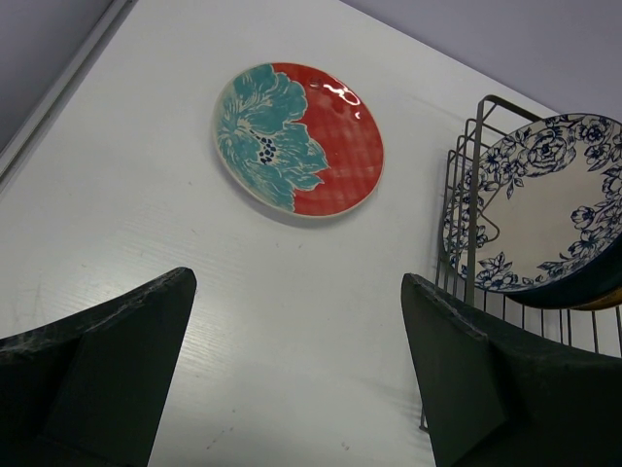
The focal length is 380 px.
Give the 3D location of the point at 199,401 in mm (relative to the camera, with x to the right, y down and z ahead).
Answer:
(-103, 152, 351)

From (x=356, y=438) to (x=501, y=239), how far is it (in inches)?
10.52

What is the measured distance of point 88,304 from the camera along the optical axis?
348mm

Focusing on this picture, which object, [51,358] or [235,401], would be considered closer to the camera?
[51,358]

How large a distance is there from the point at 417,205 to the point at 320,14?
1.071 feet

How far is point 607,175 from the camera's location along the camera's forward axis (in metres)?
0.359

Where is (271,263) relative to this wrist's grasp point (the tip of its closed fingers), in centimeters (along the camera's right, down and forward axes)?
(-3.7, 1.2, 26.8)

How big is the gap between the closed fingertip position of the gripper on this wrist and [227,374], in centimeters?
25.6

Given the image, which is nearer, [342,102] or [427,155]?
[342,102]

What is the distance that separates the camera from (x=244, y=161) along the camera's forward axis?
0.425 meters

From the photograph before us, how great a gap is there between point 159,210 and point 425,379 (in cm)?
34.7

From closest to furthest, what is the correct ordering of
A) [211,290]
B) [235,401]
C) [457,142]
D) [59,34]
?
[235,401] → [211,290] → [59,34] → [457,142]

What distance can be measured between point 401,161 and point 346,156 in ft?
0.296

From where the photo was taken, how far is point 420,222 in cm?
50.1

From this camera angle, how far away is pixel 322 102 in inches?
19.55

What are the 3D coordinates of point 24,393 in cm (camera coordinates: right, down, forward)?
(-4.8, 2.6, 6.4)

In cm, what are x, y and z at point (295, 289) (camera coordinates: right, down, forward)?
(-1.6, 5.7, 41.6)

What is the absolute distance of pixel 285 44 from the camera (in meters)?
0.527

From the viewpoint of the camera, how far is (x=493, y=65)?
2.087ft

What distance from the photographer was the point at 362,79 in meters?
0.552

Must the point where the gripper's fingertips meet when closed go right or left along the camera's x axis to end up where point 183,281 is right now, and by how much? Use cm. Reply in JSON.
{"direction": "left", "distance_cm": 4.1}

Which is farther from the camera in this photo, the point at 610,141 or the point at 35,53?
the point at 35,53

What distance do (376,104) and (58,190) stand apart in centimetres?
40.9

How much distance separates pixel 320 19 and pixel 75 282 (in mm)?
485

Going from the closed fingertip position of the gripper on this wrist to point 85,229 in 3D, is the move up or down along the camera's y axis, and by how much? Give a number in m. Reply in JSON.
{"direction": "up", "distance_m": 0.024}

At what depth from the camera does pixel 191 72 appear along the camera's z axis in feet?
1.525

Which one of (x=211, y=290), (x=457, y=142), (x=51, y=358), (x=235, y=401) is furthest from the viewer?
(x=457, y=142)
